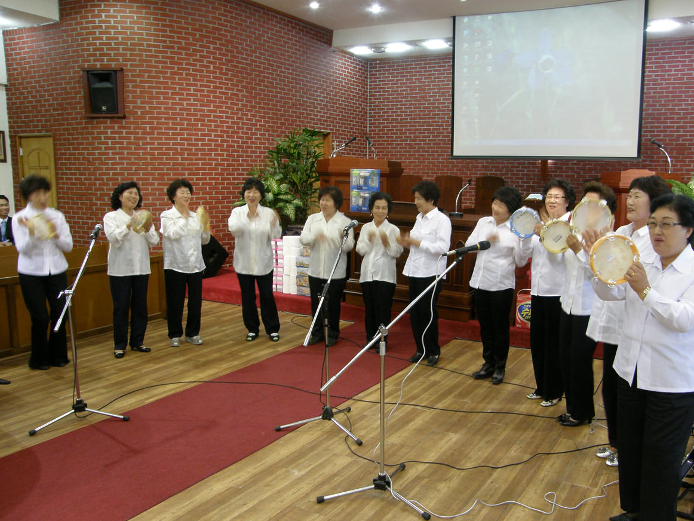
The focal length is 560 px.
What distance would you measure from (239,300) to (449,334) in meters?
2.89

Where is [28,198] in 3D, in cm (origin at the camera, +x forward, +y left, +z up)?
(458, 257, 50)

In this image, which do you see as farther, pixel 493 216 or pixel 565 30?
pixel 565 30

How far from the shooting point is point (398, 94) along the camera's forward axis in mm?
11247

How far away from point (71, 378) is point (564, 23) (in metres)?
7.97

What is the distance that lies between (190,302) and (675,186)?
15.1ft

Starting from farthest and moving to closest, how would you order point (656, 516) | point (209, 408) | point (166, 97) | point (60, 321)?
1. point (166, 97)
2. point (209, 408)
3. point (60, 321)
4. point (656, 516)

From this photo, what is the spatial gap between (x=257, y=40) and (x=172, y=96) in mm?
1799

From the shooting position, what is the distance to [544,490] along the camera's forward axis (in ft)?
9.60

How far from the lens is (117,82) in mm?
7737

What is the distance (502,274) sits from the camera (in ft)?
13.9

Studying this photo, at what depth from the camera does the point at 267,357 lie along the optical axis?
203 inches

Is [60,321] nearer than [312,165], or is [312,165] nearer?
[60,321]

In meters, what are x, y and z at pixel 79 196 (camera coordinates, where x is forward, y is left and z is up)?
(8.23, 3.90, 0.94)

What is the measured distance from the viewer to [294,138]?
861cm

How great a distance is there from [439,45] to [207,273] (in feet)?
19.2

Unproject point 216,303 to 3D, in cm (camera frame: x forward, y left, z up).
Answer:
(733, 170, -57)

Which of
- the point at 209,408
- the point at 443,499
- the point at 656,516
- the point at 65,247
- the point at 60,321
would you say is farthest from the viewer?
the point at 65,247

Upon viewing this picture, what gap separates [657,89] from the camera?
9016mm

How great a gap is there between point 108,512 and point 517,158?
305 inches

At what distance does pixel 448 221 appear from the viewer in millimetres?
4736

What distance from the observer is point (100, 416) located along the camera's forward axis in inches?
154

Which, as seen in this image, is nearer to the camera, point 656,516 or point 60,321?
point 656,516
